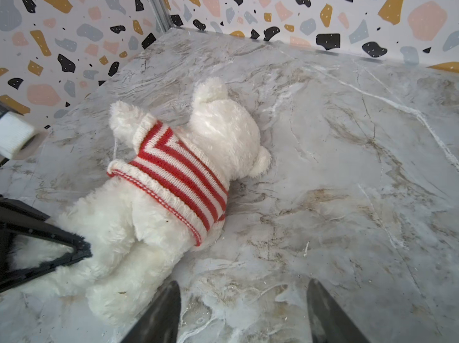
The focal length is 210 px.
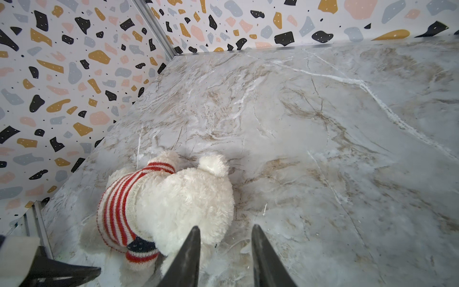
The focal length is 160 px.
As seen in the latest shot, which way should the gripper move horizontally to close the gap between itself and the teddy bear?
left

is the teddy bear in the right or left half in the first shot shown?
left

